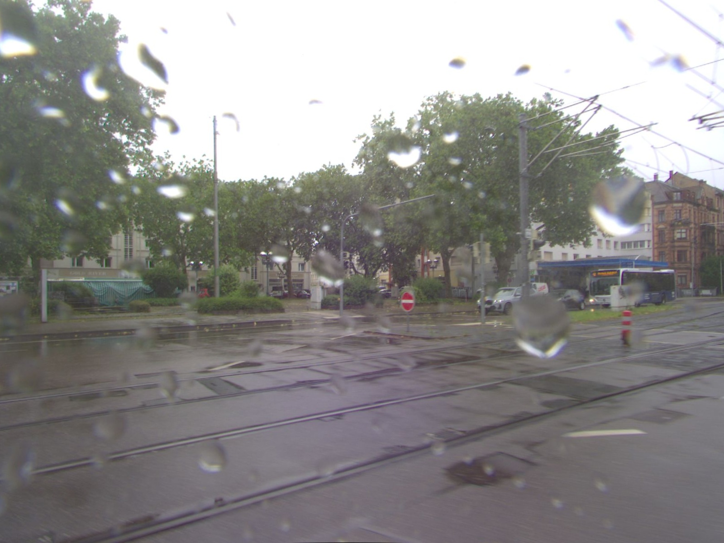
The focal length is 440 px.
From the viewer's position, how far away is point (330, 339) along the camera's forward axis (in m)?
13.2

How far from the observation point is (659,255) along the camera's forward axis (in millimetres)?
80057

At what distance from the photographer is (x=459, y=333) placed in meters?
14.0

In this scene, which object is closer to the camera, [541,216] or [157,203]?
[541,216]

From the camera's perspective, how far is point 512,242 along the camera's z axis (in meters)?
45.4

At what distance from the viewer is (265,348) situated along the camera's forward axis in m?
11.2

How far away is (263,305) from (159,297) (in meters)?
16.6

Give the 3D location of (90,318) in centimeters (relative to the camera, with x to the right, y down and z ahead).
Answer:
(-1434, 238, 2287)

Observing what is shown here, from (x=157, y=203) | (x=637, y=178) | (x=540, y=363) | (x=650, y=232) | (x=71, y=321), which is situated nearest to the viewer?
(x=540, y=363)

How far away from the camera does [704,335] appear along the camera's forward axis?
13.6m

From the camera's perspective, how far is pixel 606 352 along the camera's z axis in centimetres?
999

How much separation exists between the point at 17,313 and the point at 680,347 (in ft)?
97.3

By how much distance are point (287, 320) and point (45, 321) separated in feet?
36.1

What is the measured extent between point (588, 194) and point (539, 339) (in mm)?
30377

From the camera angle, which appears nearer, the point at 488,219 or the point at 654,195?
the point at 488,219

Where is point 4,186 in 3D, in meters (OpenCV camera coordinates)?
(-21.54, -4.90, 26.02)

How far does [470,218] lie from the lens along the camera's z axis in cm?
4413

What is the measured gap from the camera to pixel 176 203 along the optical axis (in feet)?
168

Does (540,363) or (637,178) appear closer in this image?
(540,363)

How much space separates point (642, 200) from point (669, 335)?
262ft

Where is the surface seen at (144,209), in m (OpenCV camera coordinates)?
(-25.68, -7.03, 51.55)

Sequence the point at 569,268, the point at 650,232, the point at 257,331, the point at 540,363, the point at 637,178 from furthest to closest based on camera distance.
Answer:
the point at 650,232
the point at 569,268
the point at 637,178
the point at 257,331
the point at 540,363

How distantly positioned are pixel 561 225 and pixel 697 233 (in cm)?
5771
